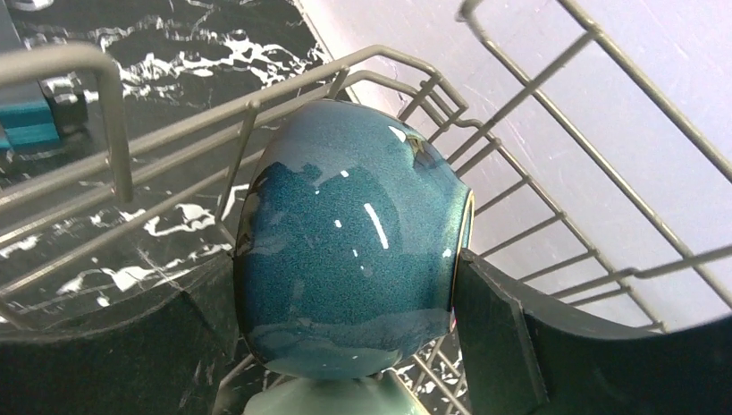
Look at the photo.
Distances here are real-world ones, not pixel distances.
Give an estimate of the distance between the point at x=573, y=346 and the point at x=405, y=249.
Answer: 6.4 centimeters
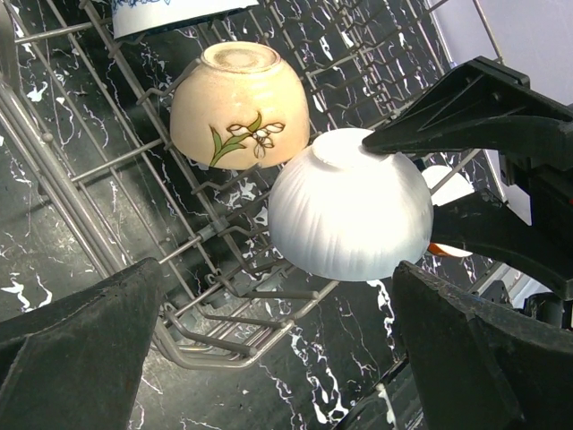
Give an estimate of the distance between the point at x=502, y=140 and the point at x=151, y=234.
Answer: 28.0 centimeters
